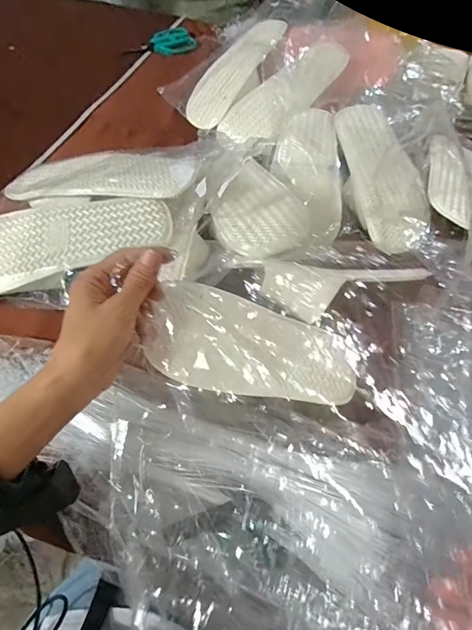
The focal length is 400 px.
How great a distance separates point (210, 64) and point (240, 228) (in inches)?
16.72

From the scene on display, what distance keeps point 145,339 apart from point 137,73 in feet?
2.118

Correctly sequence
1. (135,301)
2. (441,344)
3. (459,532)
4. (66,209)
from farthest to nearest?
(66,209) > (441,344) > (459,532) > (135,301)

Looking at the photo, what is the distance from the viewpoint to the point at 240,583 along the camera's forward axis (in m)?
0.336

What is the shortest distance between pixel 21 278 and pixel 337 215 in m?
0.392

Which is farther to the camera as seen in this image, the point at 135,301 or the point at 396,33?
the point at 396,33

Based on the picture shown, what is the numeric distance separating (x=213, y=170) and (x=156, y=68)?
0.442m

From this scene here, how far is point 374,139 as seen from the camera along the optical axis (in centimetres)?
57.4

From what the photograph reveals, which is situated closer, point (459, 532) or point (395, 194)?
point (459, 532)

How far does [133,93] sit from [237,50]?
194 millimetres

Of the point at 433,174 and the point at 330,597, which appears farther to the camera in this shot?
the point at 433,174

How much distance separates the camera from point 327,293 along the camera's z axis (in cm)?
42.8

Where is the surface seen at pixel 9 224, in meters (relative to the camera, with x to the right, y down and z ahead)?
(-0.276, -0.110, 0.491)

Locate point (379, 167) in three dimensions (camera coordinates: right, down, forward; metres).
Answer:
(0.201, -0.206, 0.561)

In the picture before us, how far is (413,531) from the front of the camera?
1.123 feet

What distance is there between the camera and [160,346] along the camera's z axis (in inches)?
13.31

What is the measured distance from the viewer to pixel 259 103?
62.9 centimetres

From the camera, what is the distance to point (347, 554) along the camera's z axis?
343 mm

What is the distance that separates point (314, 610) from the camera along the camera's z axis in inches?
12.75

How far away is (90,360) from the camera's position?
0.286m

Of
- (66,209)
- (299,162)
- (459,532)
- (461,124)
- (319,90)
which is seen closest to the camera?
(459,532)

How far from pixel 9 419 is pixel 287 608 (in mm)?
262

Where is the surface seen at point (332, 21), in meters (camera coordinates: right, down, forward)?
(0.157, -0.475, 0.652)
